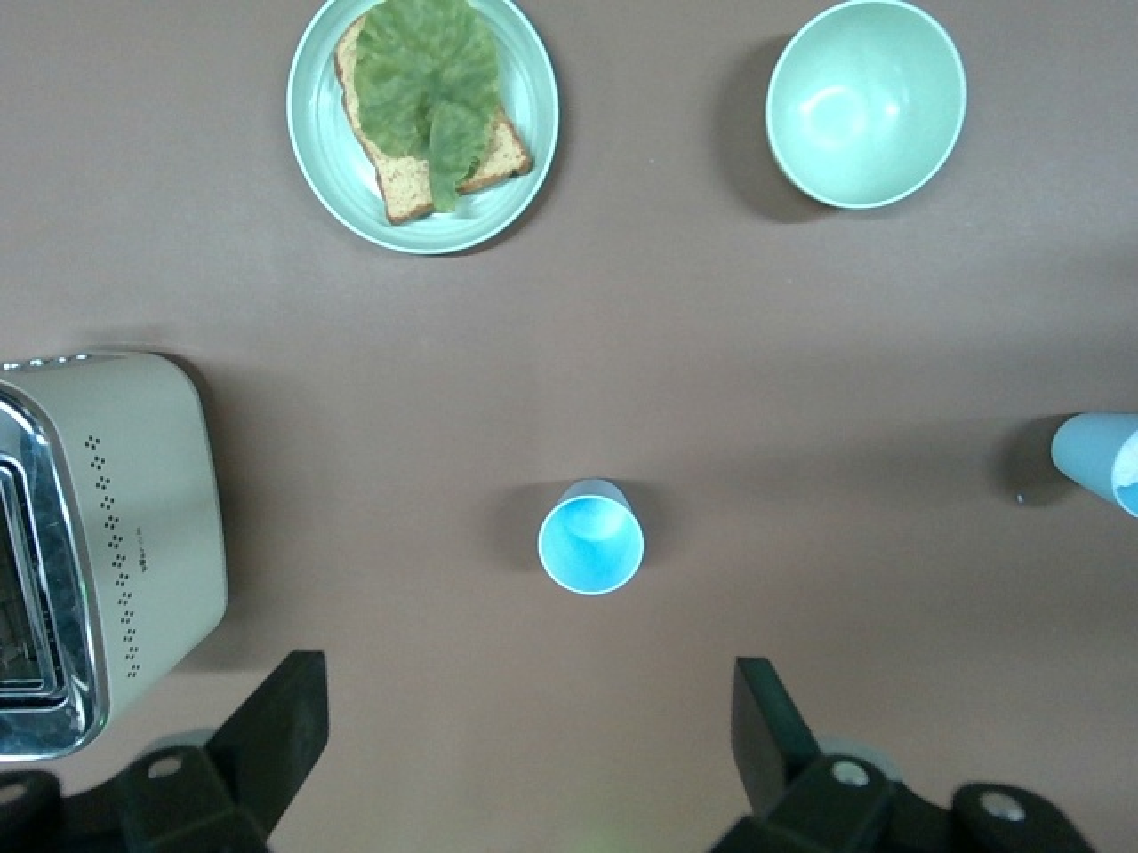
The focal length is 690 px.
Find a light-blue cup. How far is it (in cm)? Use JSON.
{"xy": [591, 537], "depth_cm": 57.9}
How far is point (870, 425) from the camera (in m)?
0.566
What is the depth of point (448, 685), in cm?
62.2
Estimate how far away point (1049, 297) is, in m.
0.542
